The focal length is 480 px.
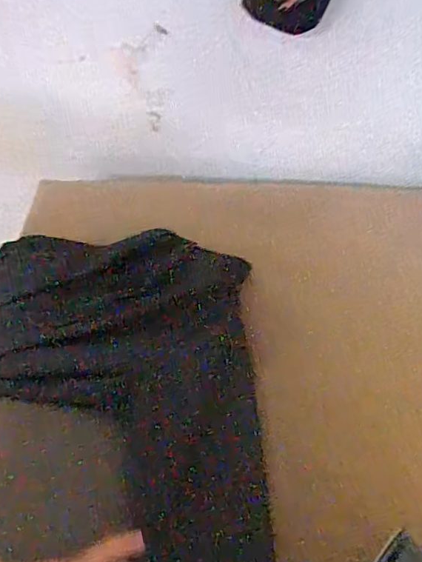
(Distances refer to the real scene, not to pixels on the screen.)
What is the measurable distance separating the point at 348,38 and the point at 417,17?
0.368 feet

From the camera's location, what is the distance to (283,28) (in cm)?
86.6

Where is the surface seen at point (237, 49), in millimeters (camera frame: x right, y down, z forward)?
(45, -389, 906)

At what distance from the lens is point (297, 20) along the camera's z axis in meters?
0.85

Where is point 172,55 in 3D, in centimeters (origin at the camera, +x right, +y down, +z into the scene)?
(-7.1, -39.4, 93.6)

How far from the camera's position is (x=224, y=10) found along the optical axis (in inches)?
33.39

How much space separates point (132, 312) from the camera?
689 mm

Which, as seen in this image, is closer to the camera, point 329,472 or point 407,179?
point 329,472

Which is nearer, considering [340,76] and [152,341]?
[152,341]

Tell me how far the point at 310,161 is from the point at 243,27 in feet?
1.00

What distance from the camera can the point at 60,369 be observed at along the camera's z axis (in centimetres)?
64.6

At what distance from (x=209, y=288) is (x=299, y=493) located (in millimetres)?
403

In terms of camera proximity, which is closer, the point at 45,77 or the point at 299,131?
the point at 45,77

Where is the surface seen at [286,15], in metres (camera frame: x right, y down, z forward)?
(0.120, -0.412, 0.844)

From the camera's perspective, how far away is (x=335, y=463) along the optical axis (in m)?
0.85

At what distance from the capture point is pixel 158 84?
98.0 cm

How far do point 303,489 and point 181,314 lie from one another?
402mm

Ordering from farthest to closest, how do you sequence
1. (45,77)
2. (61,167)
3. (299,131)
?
(61,167) → (299,131) → (45,77)

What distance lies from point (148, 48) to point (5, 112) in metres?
0.32

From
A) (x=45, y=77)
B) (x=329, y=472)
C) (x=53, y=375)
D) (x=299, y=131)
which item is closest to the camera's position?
(x=53, y=375)

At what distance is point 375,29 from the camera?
892 mm

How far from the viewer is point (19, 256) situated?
0.76m

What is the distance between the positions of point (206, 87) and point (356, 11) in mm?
282
